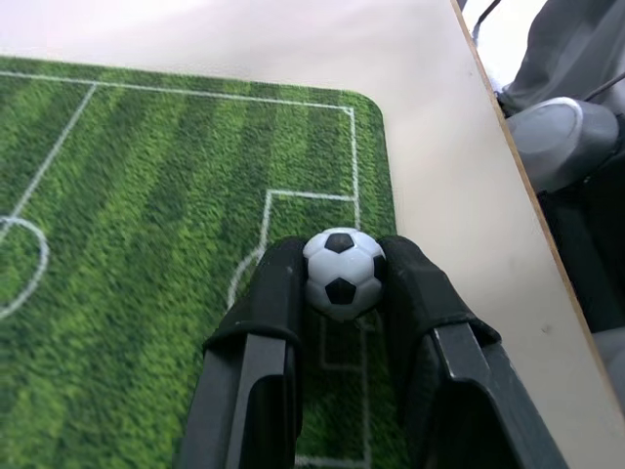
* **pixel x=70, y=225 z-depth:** 11.2cm
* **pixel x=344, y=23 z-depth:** 20.7cm
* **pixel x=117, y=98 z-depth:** 14.8cm
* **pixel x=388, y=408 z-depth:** 8.4cm
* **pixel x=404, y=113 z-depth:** 15.8cm
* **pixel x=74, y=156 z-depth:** 12.8cm
